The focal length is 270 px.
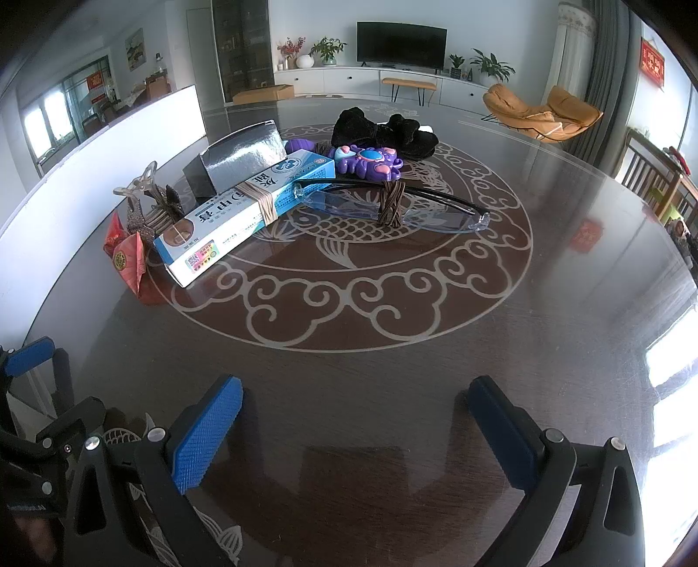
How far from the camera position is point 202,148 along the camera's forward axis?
1.045 ft

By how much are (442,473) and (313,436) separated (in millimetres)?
60

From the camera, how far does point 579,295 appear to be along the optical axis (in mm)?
151

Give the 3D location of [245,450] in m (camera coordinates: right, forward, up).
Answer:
(-0.049, 0.101, -0.069)

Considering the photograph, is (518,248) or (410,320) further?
(518,248)

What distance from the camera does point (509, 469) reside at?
0.065m

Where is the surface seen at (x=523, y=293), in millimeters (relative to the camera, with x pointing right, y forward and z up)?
(114, 152, 3)

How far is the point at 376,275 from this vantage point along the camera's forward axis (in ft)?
0.525

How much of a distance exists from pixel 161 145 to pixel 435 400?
45.5 centimetres

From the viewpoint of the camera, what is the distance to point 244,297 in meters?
0.151

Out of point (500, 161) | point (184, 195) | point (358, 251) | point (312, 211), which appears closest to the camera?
point (358, 251)

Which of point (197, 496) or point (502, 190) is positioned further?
point (502, 190)

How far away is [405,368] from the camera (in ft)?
0.413

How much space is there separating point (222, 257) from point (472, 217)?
0.195 m

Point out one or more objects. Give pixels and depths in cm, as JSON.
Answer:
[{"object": "black box", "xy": [238, 159], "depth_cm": 15.4}, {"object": "purple toy", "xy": [369, 162], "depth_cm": 20.2}, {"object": "blue-and-white box", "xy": [244, 218], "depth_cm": 16.6}]

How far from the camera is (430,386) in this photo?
12.0 centimetres

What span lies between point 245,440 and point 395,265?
13.0 cm

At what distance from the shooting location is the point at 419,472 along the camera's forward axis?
9.6cm
